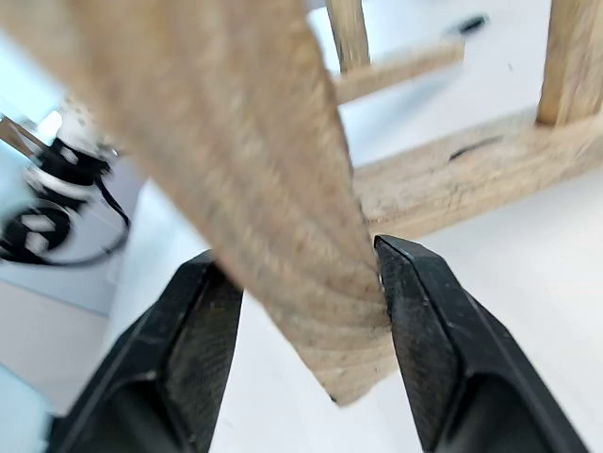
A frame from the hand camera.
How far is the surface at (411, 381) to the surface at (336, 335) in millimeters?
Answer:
22 mm.
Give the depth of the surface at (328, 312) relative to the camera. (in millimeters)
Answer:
76 mm.
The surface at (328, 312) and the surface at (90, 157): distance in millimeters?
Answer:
341 mm.
